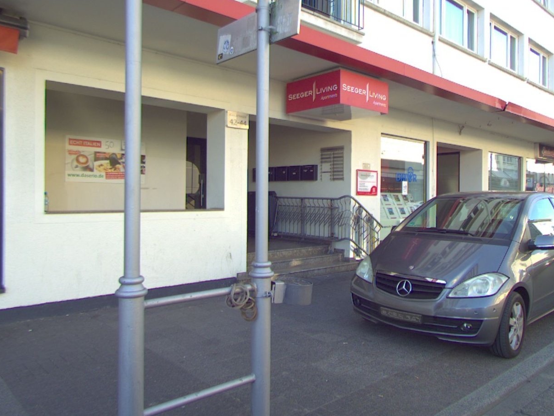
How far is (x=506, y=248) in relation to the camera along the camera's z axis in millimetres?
4441

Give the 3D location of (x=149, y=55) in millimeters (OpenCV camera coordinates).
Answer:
(-630, -727, 2239)

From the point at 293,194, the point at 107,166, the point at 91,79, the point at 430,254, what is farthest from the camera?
the point at 293,194

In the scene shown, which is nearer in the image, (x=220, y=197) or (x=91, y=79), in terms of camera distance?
(x=91, y=79)

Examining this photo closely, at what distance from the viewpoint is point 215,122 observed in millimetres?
7159

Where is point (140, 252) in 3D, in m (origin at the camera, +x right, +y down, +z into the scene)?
(-1.83, 0.57, 6.13)

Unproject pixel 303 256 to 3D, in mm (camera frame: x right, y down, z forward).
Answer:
(506, 857, 8442)

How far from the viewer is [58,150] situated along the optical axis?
7296 mm

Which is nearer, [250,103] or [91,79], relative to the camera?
[91,79]

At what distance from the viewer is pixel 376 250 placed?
5.19 metres

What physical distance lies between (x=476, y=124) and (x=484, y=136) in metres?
0.72

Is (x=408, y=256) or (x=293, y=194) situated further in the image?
(x=293, y=194)

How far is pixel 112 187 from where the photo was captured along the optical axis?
788cm

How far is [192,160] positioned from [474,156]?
8.58 m

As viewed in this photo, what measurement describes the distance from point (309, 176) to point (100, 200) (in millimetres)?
4259

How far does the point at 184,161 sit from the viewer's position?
28.8 ft

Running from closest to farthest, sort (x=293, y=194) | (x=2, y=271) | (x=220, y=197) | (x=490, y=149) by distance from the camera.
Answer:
(x=2, y=271), (x=220, y=197), (x=293, y=194), (x=490, y=149)

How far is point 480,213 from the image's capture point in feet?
19.9

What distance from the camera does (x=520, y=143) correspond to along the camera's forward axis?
47.9ft

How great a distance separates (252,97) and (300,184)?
3200 millimetres

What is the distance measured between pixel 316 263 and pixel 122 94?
4475mm

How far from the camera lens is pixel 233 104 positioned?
7.04 metres

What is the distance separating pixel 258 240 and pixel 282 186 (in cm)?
157
